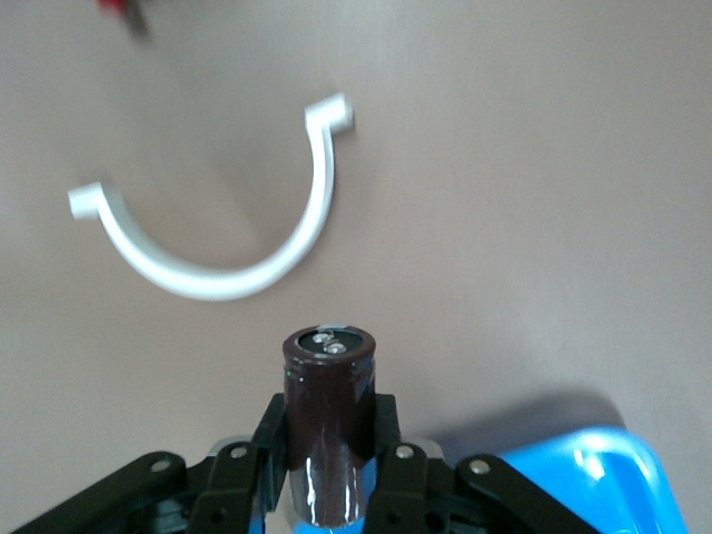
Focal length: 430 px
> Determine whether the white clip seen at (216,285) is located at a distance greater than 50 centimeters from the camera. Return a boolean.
false
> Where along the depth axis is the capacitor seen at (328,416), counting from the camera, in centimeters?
The capacitor seen at (328,416) sits about 13.0 centimeters away.
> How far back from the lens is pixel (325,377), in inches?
It's roughly 5.0 inches from the lens.
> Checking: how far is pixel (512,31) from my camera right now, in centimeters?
Roughly 25.5 centimeters from the viewpoint.
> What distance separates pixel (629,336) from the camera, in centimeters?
Somewhere near 28.2 centimeters.
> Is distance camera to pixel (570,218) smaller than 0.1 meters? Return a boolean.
false
